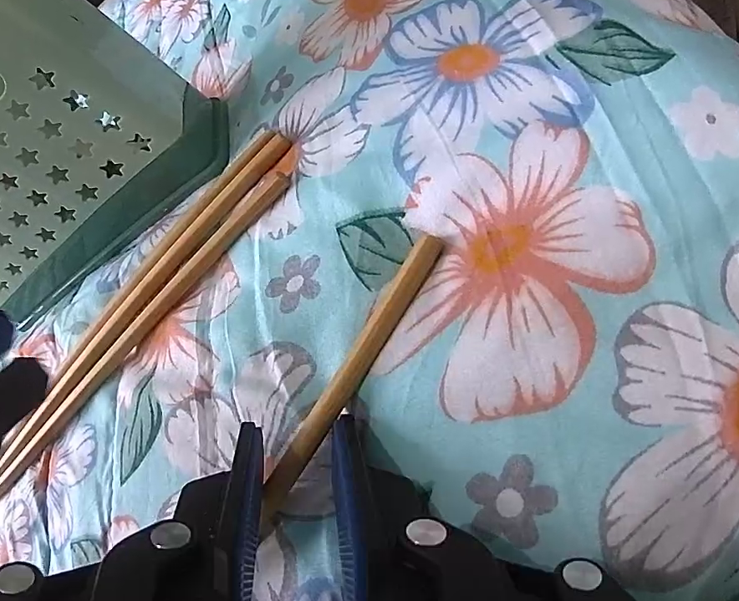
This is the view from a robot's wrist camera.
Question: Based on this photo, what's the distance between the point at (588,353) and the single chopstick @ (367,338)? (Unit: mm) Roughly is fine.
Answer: roughly 51 mm

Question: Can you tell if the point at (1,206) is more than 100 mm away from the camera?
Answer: yes

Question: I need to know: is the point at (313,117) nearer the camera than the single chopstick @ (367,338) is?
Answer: no

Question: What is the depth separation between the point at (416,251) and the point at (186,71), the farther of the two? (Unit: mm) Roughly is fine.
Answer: 126 mm farther.

